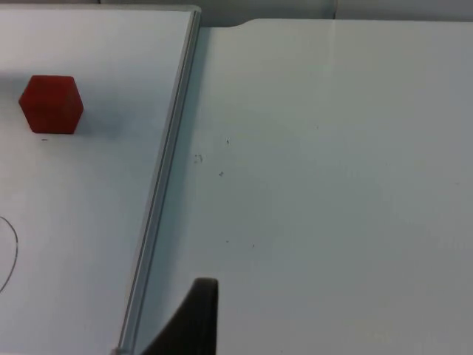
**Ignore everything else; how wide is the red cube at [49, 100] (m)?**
0.071 metres

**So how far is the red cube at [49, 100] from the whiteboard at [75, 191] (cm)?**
11.0 centimetres

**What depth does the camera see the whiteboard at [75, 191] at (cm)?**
49.2 centimetres

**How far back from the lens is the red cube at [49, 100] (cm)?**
50.9 centimetres

